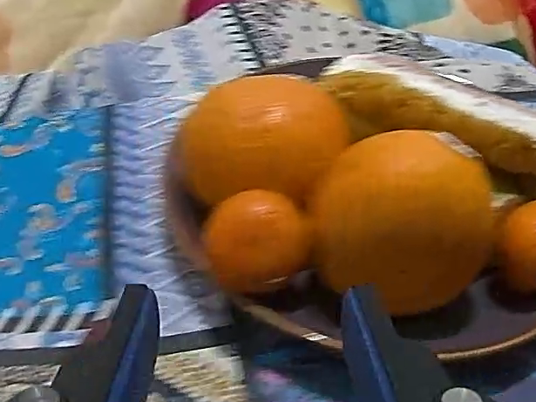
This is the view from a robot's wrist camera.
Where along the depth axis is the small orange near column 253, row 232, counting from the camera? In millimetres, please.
About 165 millimeters.
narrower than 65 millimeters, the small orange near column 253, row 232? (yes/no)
yes
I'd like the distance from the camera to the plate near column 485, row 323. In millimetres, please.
172 millimeters or so.
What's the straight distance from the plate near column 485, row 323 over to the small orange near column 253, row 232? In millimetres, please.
Just about 91 millimeters.
